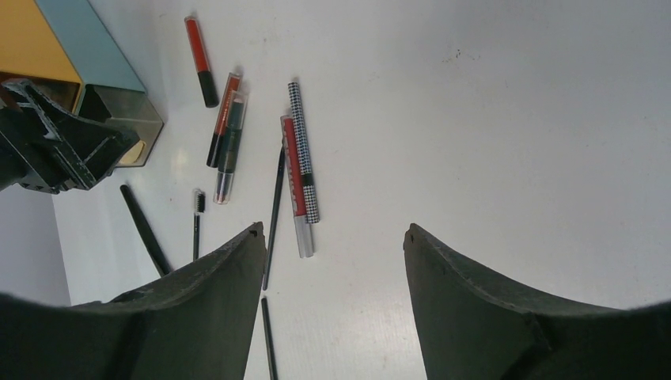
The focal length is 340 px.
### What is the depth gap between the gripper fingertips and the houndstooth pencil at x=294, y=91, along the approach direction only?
About 18 cm

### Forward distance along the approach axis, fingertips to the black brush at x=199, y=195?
About 17 cm

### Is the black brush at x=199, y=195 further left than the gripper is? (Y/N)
Y

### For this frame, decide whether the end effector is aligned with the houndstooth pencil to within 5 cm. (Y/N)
N

